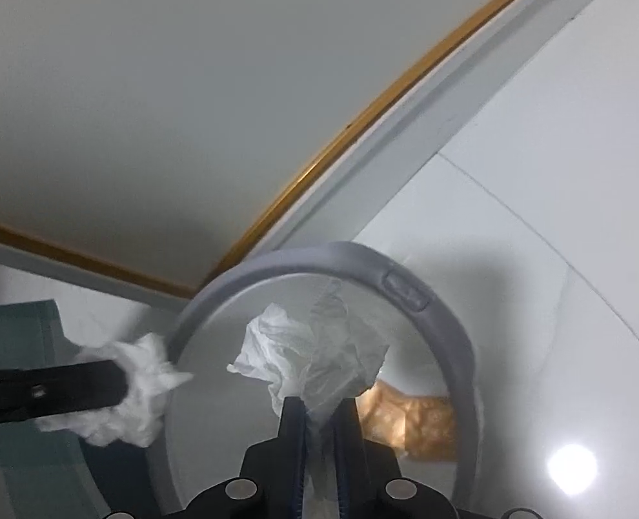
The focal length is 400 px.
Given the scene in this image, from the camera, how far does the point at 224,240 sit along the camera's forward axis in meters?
0.321

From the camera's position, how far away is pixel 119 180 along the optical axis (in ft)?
0.756

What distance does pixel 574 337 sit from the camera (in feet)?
0.832

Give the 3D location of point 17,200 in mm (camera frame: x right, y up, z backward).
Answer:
(-183, 42, -191)

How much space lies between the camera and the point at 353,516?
0.215 ft

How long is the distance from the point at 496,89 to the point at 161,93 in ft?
1.017

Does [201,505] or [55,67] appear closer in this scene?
[201,505]

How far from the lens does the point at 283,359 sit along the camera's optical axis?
0.130m

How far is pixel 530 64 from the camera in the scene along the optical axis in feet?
1.104

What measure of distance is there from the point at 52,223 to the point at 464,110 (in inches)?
13.98

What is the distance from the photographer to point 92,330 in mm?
649

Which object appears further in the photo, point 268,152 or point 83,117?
point 268,152

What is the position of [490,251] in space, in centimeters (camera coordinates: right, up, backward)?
(14.2, 0.9, -31.1)

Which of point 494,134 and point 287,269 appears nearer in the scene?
point 287,269

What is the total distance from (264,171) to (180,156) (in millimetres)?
70

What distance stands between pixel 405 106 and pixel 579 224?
174mm

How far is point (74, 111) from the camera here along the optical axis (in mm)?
181

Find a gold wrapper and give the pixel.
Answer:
[411, 418]
